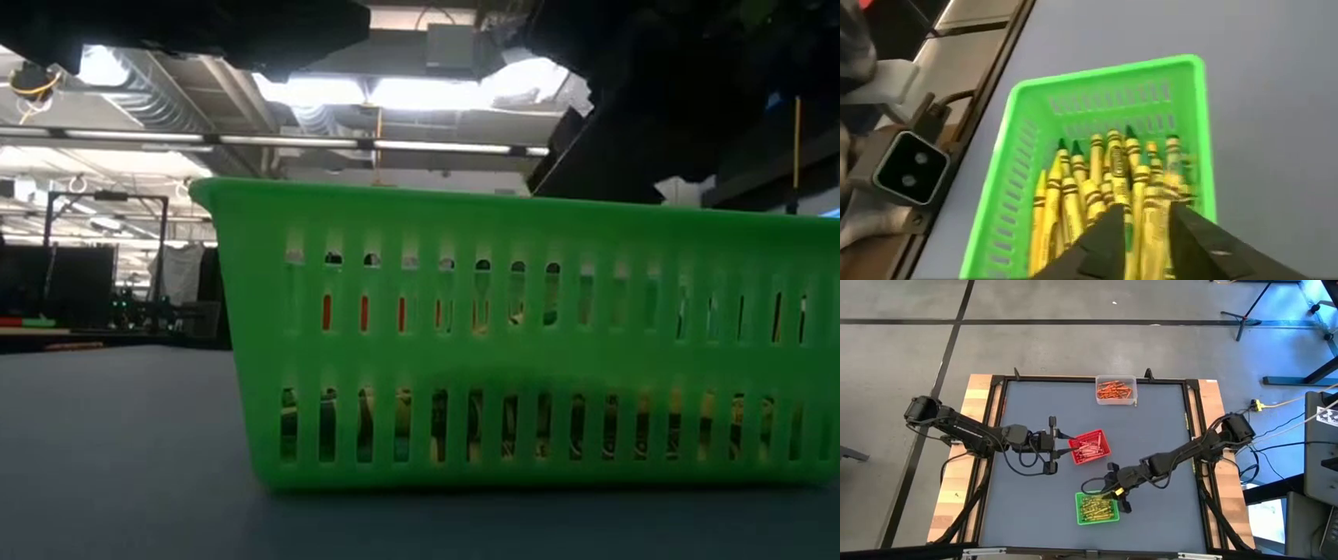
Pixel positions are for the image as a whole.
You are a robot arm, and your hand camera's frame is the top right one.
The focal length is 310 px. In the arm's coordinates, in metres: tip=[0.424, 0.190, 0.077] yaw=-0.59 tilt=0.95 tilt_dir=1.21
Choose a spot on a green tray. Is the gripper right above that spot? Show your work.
Green tray: pixel (1027, 123)
Going straight down, the gripper lands at: (1167, 257)
Offset right in the image ≈ -0.076 m
Offset up in the image ≈ 0.081 m
Image right, in the arm's axes = (cos(yaw), sin(yaw)) = (cos(-0.59), sin(-0.59)) = (0.831, -0.556)
Image up, in the arm's axes = (-sin(yaw), cos(yaw)) = (0.556, 0.831)
Move = offset right · image right + offset up · image up = -0.076 · (0.831, -0.556) + 0.081 · (0.556, 0.831) = (-0.018, 0.110) m
New position = tip + move = (0.424, 0.190) + (-0.018, 0.110) = (0.406, 0.300) m
Length of the move = √((-0.018)² + 0.110²) = 0.111 m
Lined up (within 0.02 m)? 0.111 ≥ 0.02, so no
